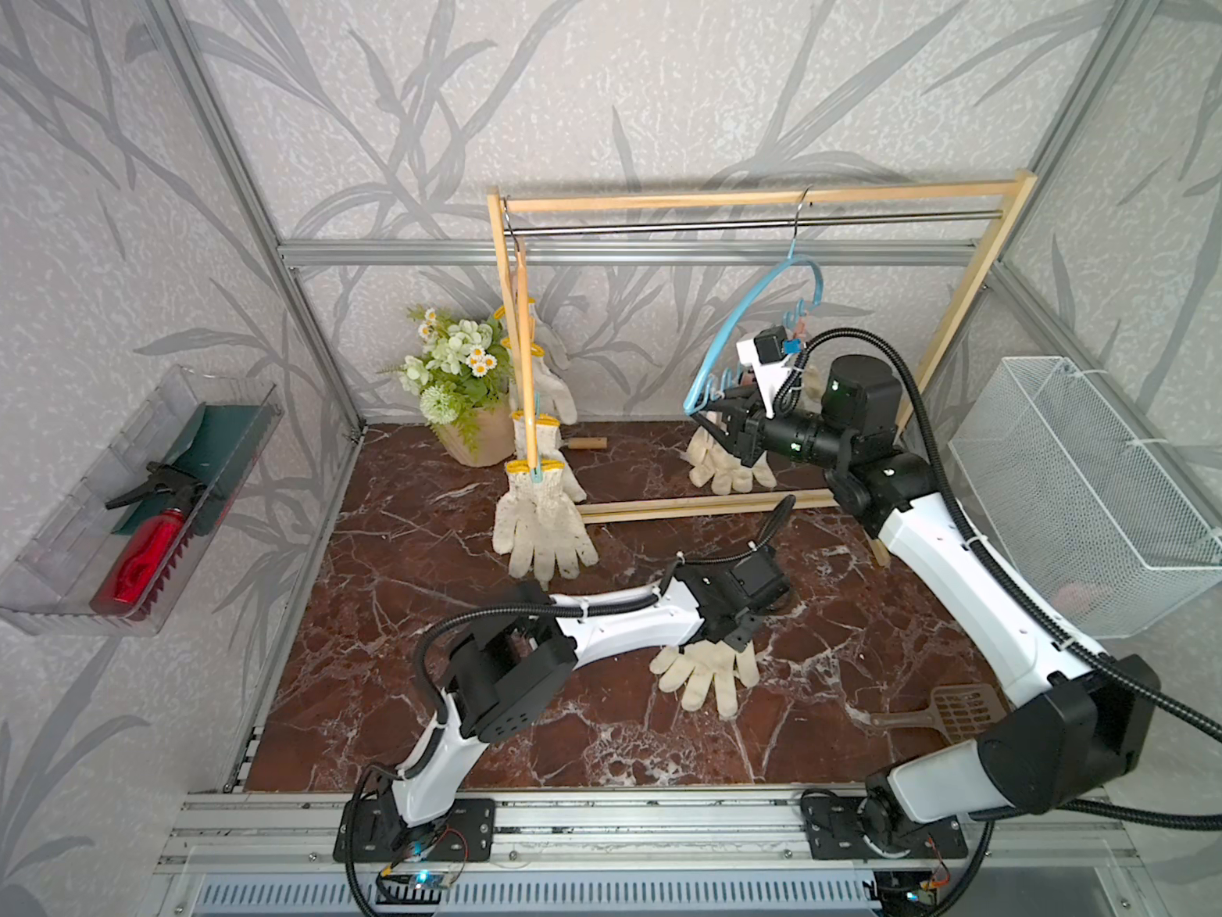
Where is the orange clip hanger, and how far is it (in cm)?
(524, 286), 65.9 cm
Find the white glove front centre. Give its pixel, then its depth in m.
(548, 385), 0.899 m
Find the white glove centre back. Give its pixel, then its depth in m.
(543, 334), 0.976 m
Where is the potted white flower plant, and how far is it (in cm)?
(458, 370), 89.1 cm
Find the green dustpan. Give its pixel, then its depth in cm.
(219, 445), 76.4 cm
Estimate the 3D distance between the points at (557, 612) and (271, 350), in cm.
77.1
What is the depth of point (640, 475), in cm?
115.0
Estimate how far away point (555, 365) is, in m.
1.030
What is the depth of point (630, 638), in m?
0.562
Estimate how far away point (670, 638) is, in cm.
61.0
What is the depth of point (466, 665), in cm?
53.6
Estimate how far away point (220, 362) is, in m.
0.853
